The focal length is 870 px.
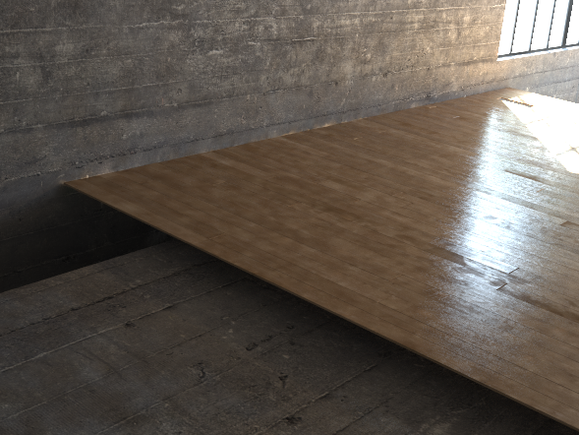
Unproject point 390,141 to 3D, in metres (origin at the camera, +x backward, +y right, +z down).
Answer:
(-4.42, 0.52, -0.39)

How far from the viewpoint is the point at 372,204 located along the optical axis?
11.5ft

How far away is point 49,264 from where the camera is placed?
347cm

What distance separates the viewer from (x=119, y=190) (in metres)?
3.36

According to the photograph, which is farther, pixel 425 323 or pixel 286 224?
pixel 286 224

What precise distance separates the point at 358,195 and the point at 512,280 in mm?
854

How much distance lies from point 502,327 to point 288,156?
162 centimetres

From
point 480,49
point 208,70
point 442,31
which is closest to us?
point 208,70

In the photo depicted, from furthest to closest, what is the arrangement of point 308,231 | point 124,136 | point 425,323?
point 124,136, point 308,231, point 425,323

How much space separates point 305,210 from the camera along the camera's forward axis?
3.37 metres

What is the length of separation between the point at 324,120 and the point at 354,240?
1.53 m

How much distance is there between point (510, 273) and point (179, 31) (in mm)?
1653

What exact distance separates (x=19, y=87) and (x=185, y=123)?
85 centimetres

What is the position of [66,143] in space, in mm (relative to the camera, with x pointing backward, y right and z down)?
(-3329, -848, -284)

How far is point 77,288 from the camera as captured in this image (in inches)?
109

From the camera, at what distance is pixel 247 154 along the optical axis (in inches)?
156

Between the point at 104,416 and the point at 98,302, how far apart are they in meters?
0.58

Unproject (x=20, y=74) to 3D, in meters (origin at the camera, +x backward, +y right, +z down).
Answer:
(-3.08, -0.95, -0.51)

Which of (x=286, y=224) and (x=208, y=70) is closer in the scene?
(x=286, y=224)

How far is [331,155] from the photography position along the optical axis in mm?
4075

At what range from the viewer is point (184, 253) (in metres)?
3.08

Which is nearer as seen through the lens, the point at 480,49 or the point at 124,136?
the point at 124,136

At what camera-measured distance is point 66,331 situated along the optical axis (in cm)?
252
